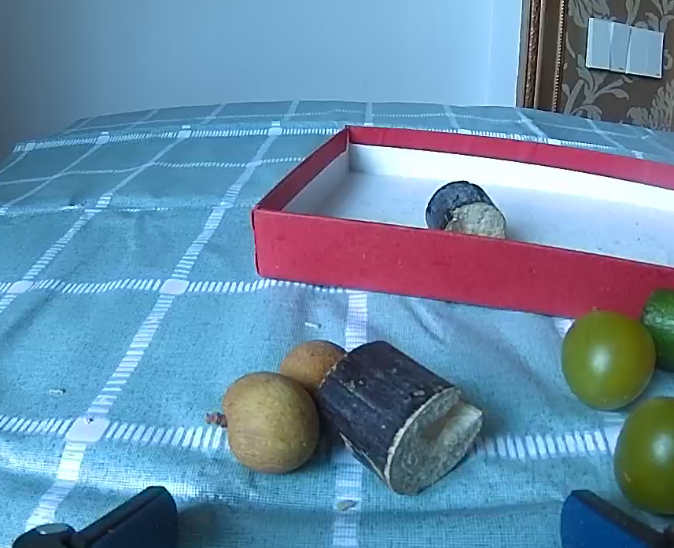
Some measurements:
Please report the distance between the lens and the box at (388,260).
The estimated depth of the box at (388,260) from the camera is 255 mm.
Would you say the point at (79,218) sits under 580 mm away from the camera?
Yep.
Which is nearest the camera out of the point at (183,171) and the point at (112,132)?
The point at (183,171) and the point at (112,132) differ in depth, and the closer of them is the point at (183,171).
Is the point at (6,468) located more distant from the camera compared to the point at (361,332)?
Nope.
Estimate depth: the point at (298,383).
The distance between the lens and the point at (298,383) is 169 mm.
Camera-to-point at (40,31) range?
From where the picture was taken, the point at (40,31) is about 775 mm away.
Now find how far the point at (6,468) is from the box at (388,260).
The box at (388,260) and the point at (6,468) are 174 mm apart.
